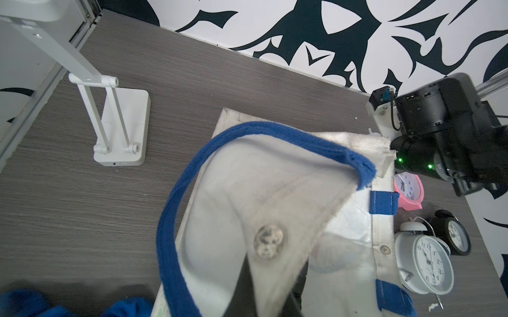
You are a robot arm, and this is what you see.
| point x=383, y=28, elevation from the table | 17.4 centimeters |
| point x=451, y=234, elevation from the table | 5.6 centimeters |
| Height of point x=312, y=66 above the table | 2.1 centimeters |
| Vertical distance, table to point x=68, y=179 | 0.0 centimeters |
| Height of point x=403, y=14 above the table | 21.3 centimeters |
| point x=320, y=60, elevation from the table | 4.5 centimeters |
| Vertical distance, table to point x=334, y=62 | 5.3 centimeters |
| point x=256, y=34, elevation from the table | 4.9 centimeters |
